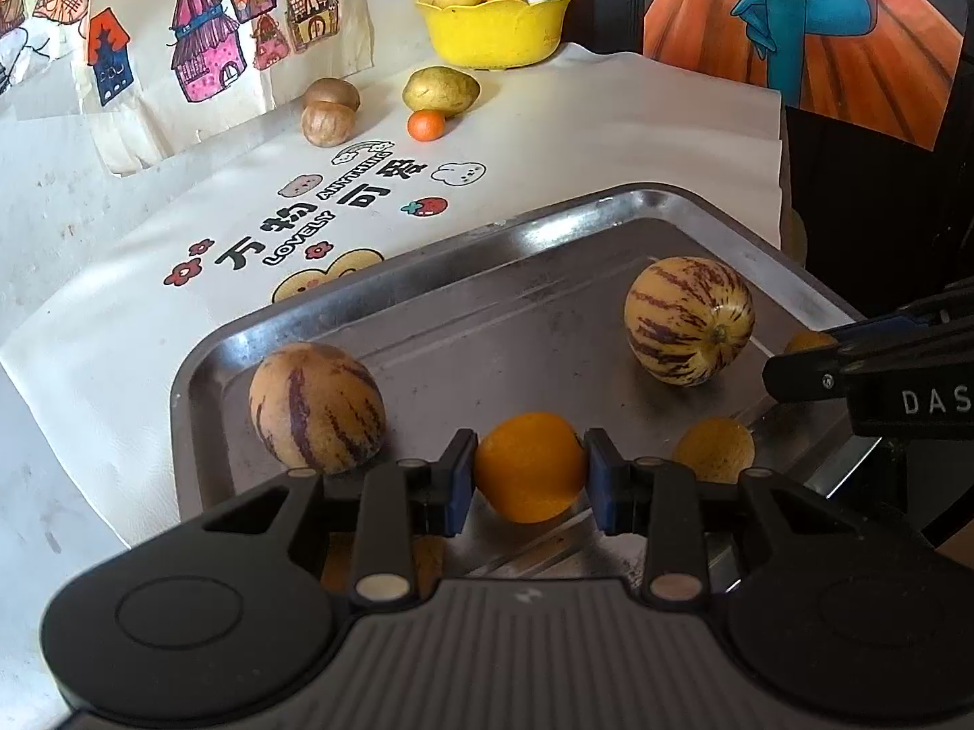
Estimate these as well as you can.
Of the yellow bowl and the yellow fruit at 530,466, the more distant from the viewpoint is the yellow bowl.
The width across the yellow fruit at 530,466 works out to 0.031 m.
